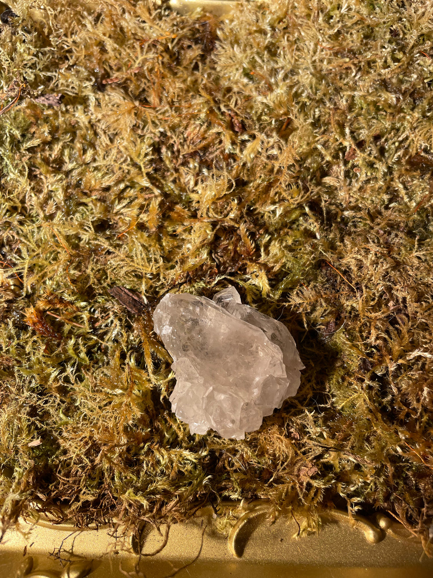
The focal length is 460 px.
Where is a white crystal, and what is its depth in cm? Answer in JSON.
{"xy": [226, 361], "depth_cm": 14.4}
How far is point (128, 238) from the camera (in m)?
0.163
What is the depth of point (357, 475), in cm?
15.2
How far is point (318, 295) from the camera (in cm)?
15.8
